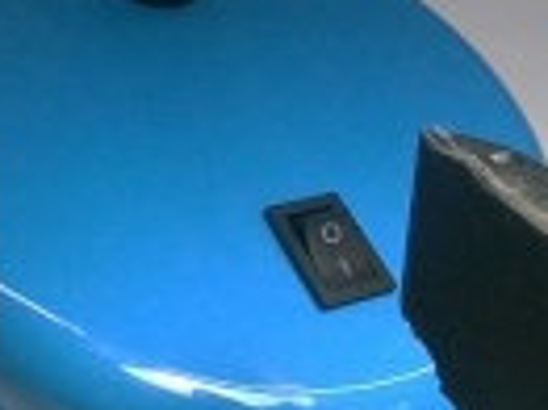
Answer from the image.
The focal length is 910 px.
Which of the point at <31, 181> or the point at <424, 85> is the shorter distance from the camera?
point at <31, 181>
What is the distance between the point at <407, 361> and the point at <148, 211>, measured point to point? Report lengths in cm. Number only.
5
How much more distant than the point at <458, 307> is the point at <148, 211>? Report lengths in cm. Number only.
6
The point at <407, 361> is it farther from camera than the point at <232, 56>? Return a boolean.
false
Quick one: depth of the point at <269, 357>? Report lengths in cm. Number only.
15
